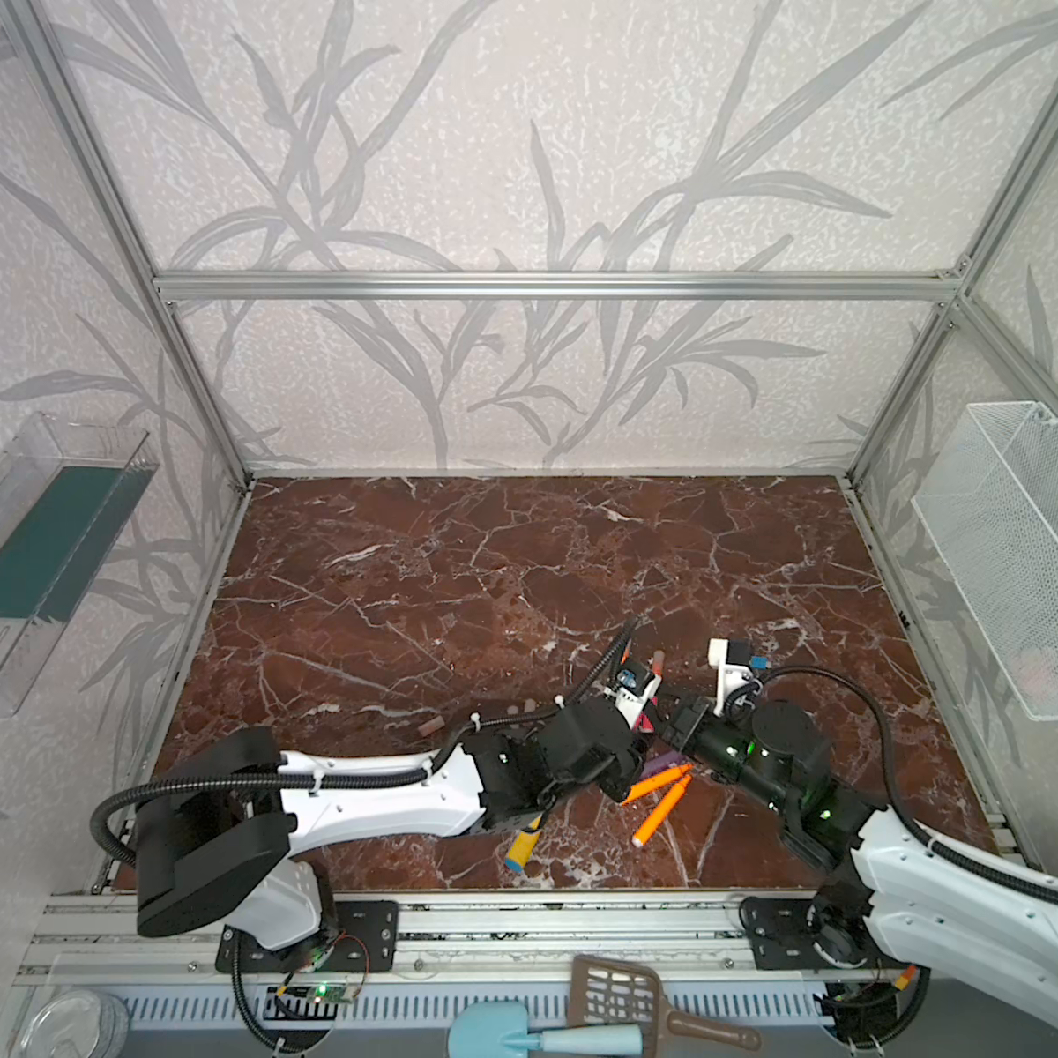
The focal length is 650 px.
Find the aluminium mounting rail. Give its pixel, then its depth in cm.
(437, 934), 76.6 cm
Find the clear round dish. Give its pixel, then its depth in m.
(70, 1013), 0.661 m
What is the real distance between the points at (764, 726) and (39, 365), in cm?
90.7
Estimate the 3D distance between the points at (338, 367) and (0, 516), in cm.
53.5
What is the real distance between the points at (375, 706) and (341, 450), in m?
0.52
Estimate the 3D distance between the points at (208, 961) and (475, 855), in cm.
32.0
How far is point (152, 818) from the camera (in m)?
0.46
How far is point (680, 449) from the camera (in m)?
1.25
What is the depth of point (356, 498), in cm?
120.3
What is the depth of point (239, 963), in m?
0.73
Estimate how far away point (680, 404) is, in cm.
117.5
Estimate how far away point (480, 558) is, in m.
1.12
